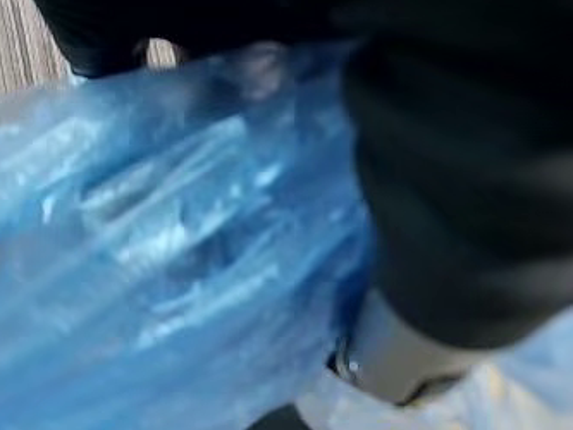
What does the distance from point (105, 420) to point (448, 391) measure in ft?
0.23

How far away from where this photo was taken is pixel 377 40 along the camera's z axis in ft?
0.21

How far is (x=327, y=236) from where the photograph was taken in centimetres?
10.1

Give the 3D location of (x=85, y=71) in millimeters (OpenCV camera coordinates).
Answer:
(-39, -27, 111)

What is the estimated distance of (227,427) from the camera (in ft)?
0.38

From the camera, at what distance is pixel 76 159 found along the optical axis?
10.2cm

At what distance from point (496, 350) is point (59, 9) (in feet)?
0.30

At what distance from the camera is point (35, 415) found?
10.3 centimetres

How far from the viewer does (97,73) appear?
108mm

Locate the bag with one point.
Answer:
(73, 325)

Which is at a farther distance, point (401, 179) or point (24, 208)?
point (24, 208)

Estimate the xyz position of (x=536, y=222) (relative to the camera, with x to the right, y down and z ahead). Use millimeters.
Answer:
(28, 1, 60)

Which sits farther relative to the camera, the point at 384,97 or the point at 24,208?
the point at 24,208

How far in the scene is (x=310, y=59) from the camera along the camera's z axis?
0.331ft

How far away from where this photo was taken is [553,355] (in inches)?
4.13

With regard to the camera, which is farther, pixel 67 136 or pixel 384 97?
pixel 67 136

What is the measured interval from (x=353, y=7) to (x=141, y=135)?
0.05m

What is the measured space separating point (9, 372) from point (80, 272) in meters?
0.02
